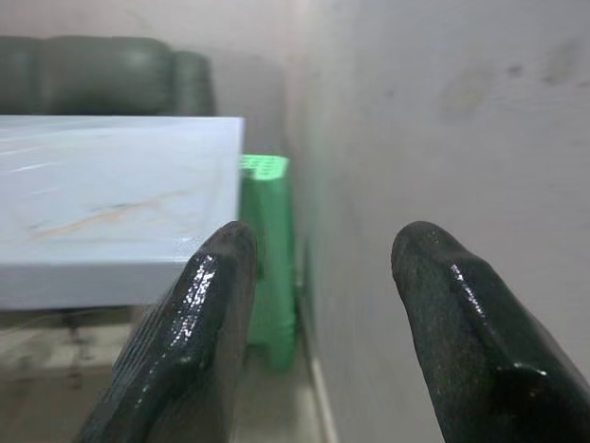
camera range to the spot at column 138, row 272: 32.3 centimeters
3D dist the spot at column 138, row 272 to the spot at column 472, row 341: 30.7 centimeters
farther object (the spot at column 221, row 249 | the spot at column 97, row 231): The spot at column 97, row 231
